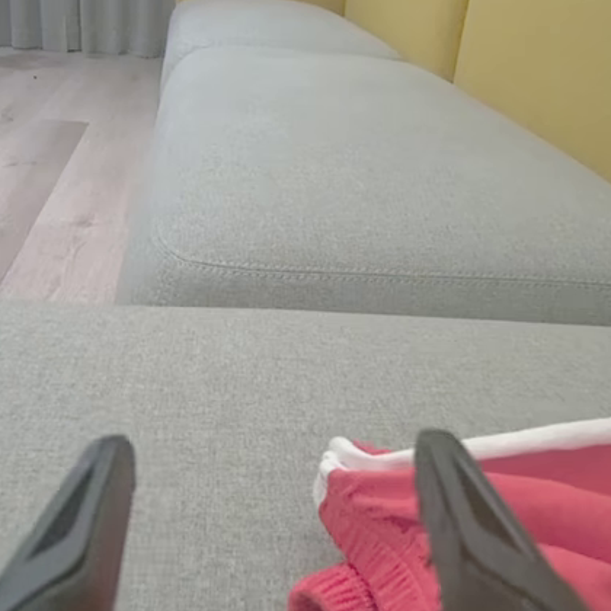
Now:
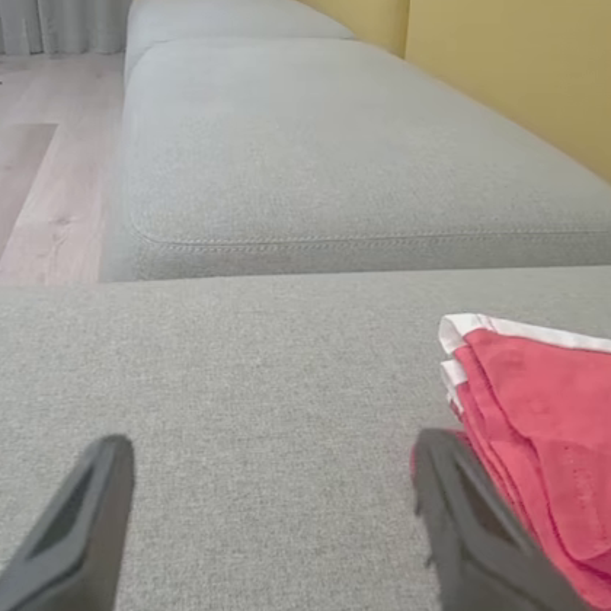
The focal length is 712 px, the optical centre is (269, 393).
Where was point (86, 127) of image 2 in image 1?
[118, 129]
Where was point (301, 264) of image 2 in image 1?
[344, 298]
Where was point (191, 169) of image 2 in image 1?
[228, 182]
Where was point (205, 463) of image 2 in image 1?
[234, 569]
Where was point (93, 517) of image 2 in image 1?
on the gripper
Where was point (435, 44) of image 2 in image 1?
[489, 71]
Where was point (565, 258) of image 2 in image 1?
out of view
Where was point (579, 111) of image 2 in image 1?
out of view
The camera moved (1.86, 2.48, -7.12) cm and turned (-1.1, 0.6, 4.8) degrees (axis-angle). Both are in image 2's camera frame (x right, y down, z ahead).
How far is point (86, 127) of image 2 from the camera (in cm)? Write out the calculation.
Same point in image 1: (118, 129)
Lens distortion: small
Corrected for the turn = (118, 129) rotated by (1.1, -0.6, -4.8) degrees = (87, 127)
Disparity in x = 87 - 86 = 1 px, too small to triangulate
Depth ~ 227.3 cm
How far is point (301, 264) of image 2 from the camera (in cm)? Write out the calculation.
Same point in image 1: (344, 298)
Lens distortion: small
Corrected for the turn = (344, 298) rotated by (1.1, -0.6, -4.8) degrees = (328, 279)
Disparity in x = 328 - 301 = 27 px
Pixels from centre = 328 - 269 = 59 px
Depth = (focal length * move right - pixels from centre * move ahead) / disparity = (712 * 1.86 - 59 * (-7.12)) / 27 = (1324.32 - (-420.08)) / 27 = 1744.4 / 27 = 64.6 cm
